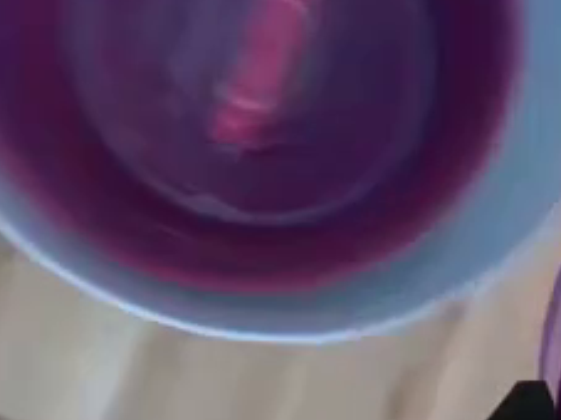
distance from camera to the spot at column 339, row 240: 20.3cm
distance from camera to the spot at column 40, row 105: 20.9cm
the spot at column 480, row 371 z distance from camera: 24.1cm
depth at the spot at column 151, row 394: 24.2cm
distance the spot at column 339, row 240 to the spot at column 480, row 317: 6.4cm
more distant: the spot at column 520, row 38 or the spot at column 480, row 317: The spot at column 480, row 317
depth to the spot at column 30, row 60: 21.0cm
